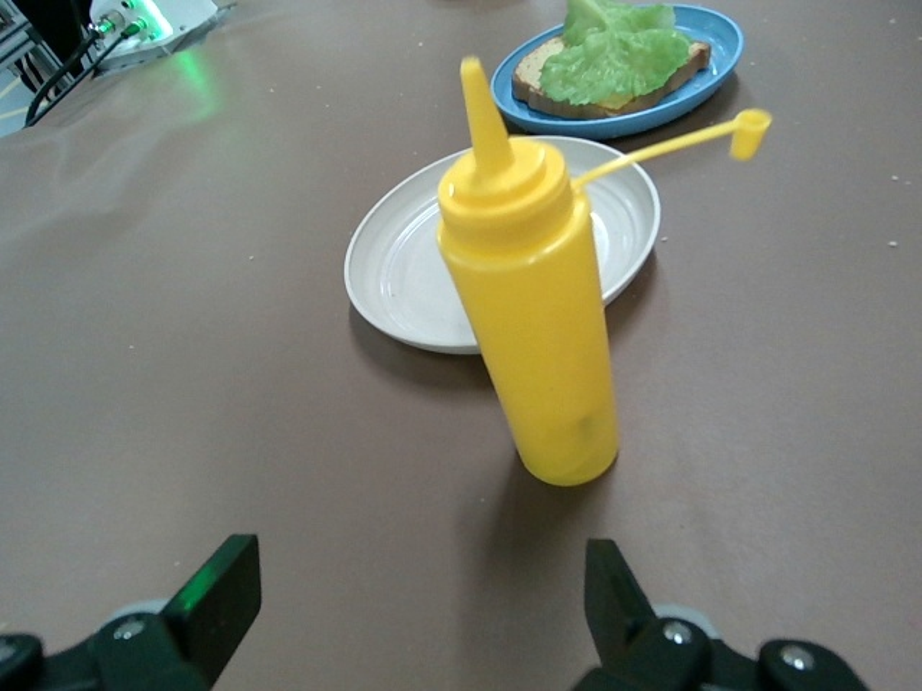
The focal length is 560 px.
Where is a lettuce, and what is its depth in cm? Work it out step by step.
Location: (625, 49)
Edges: (563, 50), (686, 60)
Size in the image = √((686 − 563)² + (60 − 50)²) = 123 px
Actual size ≈ 9.4 cm
Depth = focal length × actual size / size in the image = 560 × 9.4 / 123 = 42.8 cm
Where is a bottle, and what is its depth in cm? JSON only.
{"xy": [516, 245], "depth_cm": 15.4}
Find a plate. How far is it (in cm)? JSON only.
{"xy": [706, 25], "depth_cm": 46.5}
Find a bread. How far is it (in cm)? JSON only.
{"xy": [526, 78], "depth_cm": 47.4}
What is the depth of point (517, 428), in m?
0.23
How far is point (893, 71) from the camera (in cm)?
38.6
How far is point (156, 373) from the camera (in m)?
0.39
